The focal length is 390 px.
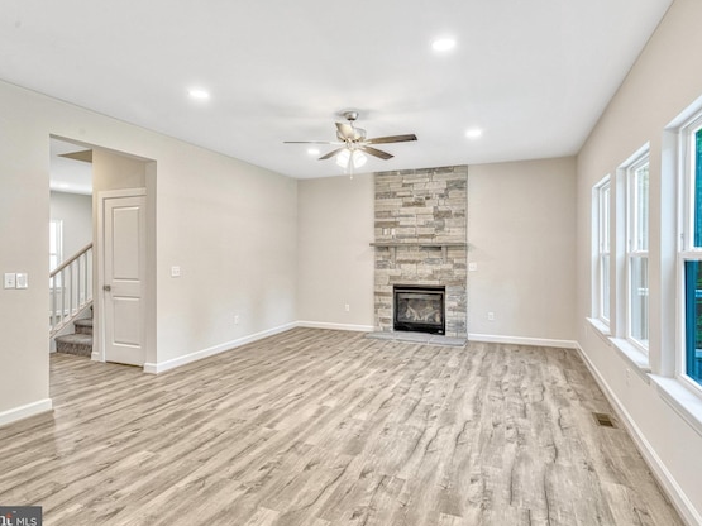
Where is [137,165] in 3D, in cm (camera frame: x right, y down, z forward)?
(-260, -119, 479)

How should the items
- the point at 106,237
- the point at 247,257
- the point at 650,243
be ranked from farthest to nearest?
the point at 247,257, the point at 106,237, the point at 650,243

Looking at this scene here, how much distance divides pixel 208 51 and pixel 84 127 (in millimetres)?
1898

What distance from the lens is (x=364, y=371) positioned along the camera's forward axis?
15.0 ft

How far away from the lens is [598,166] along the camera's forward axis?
161 inches

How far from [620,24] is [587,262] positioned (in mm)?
3050

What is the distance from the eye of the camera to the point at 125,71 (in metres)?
3.04

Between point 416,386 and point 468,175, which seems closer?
point 416,386

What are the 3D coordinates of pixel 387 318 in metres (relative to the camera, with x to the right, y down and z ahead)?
(0.64, 0.96, 6.75)

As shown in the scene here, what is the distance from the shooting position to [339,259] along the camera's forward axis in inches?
280

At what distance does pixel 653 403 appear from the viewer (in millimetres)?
2423

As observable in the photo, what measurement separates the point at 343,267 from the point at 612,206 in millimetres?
4391

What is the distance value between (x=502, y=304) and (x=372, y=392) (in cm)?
313

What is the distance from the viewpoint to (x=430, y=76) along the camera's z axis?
3.08m

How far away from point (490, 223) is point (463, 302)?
4.38 ft

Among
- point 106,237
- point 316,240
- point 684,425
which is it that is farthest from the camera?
point 316,240

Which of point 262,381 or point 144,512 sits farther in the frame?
point 262,381

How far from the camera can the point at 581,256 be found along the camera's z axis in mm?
5184

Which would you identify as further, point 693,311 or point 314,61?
point 314,61

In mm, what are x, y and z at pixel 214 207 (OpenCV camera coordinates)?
(-1875, -755, 5390)

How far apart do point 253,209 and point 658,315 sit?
5.27 metres

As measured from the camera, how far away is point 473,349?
5.59 m

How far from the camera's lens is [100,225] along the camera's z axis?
16.6ft
